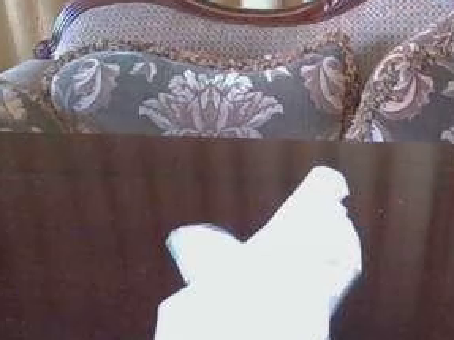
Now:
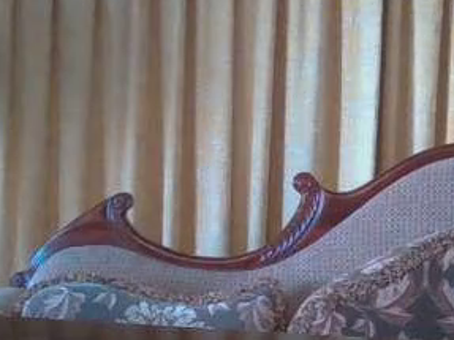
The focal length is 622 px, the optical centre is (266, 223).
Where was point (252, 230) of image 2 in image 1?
out of view
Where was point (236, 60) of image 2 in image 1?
out of view
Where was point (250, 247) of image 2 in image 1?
out of view
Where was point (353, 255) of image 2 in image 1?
out of view
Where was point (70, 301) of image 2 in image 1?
[103, 74]
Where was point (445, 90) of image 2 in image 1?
out of view
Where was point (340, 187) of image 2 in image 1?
out of view
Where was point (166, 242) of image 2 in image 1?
out of view
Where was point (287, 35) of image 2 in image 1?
out of view
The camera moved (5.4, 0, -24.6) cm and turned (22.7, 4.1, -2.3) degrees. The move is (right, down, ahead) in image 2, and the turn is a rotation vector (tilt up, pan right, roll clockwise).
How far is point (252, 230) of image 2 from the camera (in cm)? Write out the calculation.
Same point in image 1: out of view, so can't triangulate
Estimated depth ≈ 240.2 cm
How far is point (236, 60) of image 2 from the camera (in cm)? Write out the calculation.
Same point in image 1: out of view, so can't triangulate
Estimated depth ≈ 235.2 cm
